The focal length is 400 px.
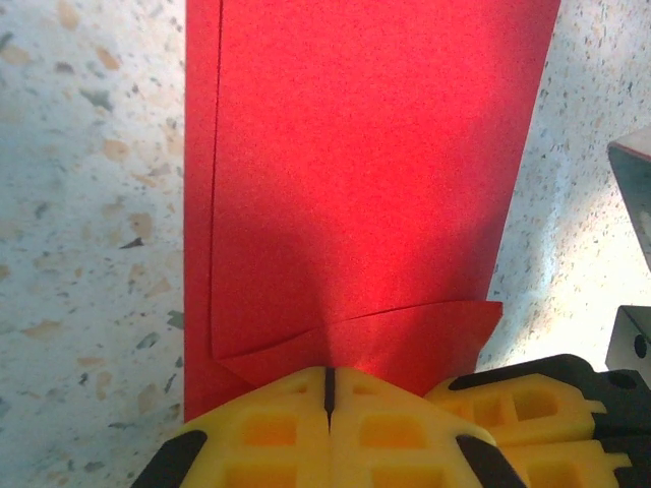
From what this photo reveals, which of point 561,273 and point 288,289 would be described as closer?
point 288,289

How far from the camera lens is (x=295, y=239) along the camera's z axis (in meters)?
0.08

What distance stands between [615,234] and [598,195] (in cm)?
4.6

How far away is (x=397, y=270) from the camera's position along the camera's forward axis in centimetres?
9.8

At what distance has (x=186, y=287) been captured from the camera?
0.07m

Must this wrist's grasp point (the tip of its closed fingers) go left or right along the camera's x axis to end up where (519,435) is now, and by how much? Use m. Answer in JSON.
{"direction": "right", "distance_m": 0.045}

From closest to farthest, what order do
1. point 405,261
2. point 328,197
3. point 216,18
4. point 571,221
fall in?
point 216,18 → point 328,197 → point 405,261 → point 571,221

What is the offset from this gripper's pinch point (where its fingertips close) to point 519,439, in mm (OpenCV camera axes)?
(45, 13, 0)

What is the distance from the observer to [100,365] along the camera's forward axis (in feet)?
0.20

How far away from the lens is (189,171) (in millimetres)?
62

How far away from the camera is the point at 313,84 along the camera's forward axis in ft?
0.23

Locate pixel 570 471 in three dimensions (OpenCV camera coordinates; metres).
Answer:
(0.052, 0.049, 0.084)

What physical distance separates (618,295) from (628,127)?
0.12 meters

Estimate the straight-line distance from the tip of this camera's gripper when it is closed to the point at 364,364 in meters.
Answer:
0.01

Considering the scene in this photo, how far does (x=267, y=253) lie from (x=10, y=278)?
38 mm

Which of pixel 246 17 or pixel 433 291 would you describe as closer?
pixel 246 17

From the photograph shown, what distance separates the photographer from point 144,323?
0.06 m

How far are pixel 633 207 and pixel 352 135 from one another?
69 millimetres

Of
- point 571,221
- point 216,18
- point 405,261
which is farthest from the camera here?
point 571,221

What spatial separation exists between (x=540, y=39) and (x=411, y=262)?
0.241 ft

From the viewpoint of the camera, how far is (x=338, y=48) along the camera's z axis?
0.07 metres

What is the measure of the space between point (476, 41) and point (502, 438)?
0.10 metres

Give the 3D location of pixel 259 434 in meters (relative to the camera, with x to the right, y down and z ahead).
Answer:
(-0.012, 0.034, 0.070)

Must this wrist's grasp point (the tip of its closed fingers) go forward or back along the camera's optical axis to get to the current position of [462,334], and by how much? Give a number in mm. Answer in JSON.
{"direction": "forward", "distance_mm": 32}

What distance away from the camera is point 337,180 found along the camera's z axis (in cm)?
8.0

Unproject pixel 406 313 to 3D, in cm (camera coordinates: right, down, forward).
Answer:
(2.1, 1.9, 10.5)

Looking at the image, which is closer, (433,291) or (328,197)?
(328,197)
